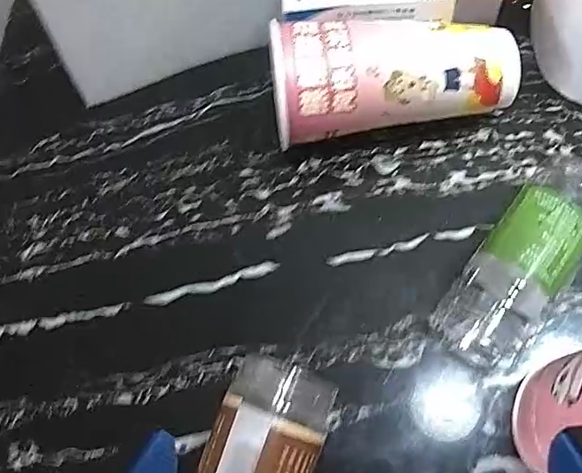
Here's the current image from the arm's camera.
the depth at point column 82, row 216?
Roughly 15.4 inches.
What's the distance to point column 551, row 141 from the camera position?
Roughly 14.5 inches.
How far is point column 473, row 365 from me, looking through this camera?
Roughly 12.4 inches.
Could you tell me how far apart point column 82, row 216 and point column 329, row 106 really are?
Roughly 7.9 inches.
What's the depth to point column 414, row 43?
Roughly 12.9 inches.
